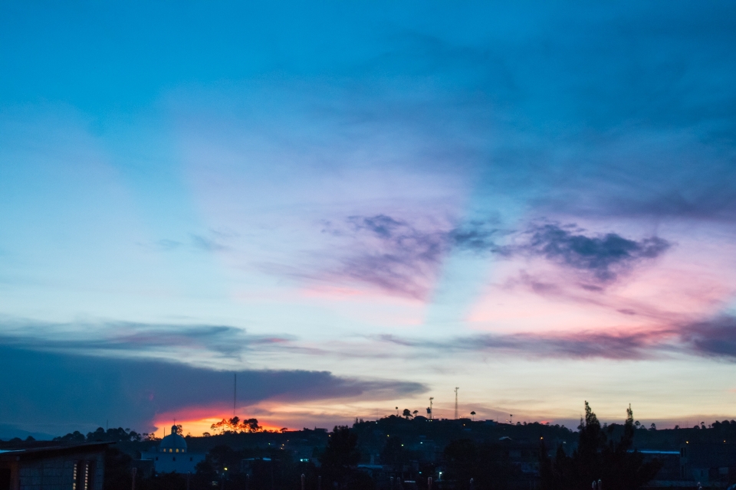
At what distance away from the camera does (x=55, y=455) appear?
28.8 m

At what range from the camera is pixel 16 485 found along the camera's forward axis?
26.2 m

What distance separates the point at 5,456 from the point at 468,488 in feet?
185

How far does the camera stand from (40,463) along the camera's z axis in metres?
27.6

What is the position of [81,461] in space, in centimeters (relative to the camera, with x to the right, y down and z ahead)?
(-1184, 895, 3130)

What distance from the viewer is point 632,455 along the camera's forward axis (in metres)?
45.9

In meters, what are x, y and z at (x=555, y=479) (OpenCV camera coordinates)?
(11.43, 14.33, 46.16)

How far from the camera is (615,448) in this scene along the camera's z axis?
45.4m

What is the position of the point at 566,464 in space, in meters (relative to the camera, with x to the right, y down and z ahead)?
(12.10, 13.41, 46.22)

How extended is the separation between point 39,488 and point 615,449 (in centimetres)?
3223

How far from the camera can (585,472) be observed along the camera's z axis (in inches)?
1774

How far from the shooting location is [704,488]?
74.7m

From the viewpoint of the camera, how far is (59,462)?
29.2 m

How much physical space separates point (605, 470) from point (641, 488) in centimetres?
356

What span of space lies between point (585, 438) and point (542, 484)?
395 cm

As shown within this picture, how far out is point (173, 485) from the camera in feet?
200
